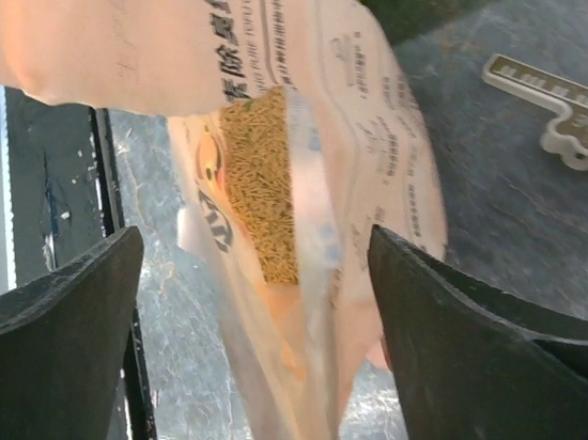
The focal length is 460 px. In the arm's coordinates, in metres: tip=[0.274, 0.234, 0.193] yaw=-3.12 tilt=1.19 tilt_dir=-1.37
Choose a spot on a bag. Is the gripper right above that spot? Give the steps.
Bag: at (175, 38)
Going straight down, the gripper lands at: (364, 275)
Gap right in the image ≈ -0.006 m
Gap up in the image ≈ 0.053 m
Image right, in the arm's axes = (cos(yaw), sin(yaw)) = (cos(-3.12), sin(-3.12)) = (-1.000, -0.022)
Image up, in the arm's axes = (-sin(yaw), cos(yaw)) = (0.022, -1.000)
Move = gap right × image right + gap up × image up = -0.006 × (-1.000, -0.022) + 0.053 × (0.022, -1.000) = (0.007, -0.053) m
New position = tip + move = (0.274, 0.234) + (0.007, -0.053) = (0.281, 0.181) m
Length of the move = √(0.007² + (-0.053)²) = 0.053 m
Lined up (within 0.02 m)? 0.053 ≥ 0.02, so no
